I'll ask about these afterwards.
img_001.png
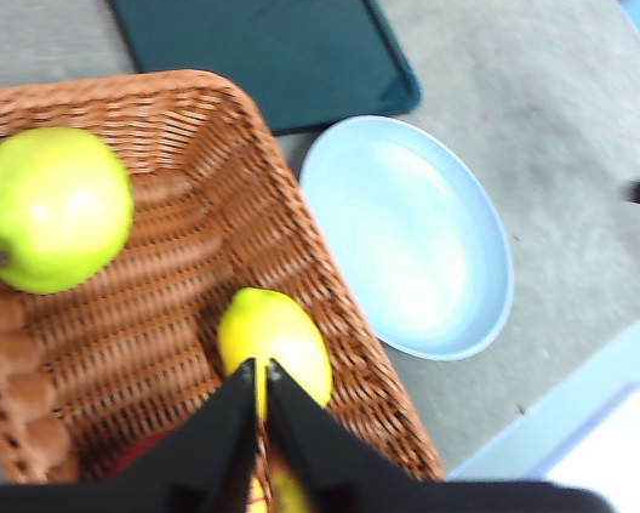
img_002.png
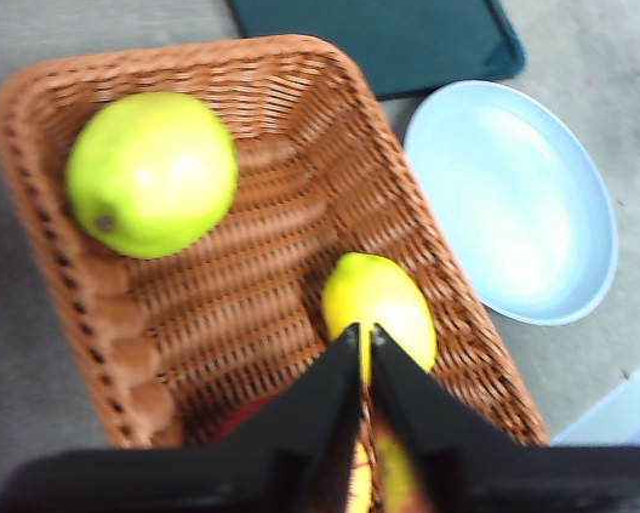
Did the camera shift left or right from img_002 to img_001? right
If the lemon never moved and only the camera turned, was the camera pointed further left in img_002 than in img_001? yes
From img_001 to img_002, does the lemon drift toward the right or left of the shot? right
